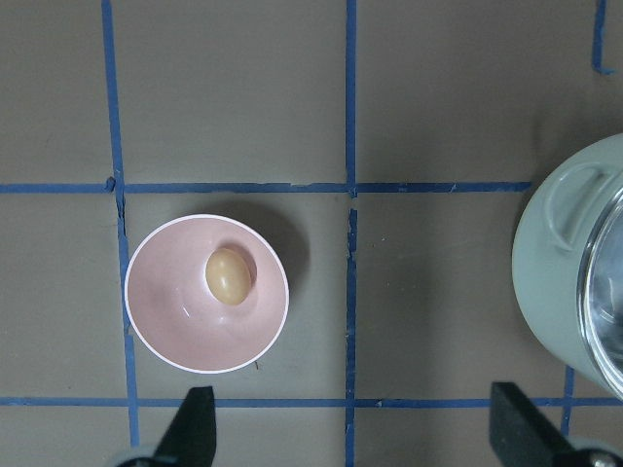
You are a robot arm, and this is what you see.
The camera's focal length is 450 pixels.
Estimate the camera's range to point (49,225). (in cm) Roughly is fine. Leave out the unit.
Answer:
46
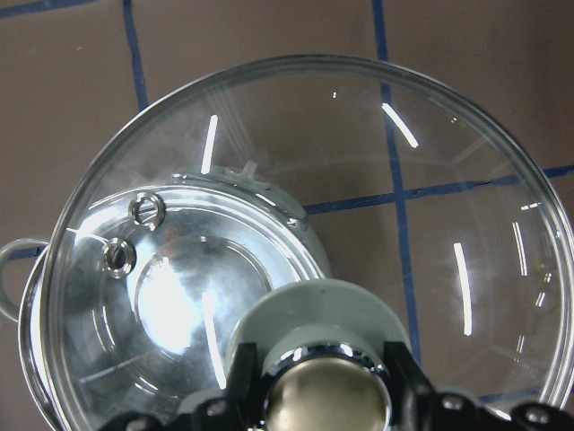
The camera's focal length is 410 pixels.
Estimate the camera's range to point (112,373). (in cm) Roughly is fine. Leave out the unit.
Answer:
21
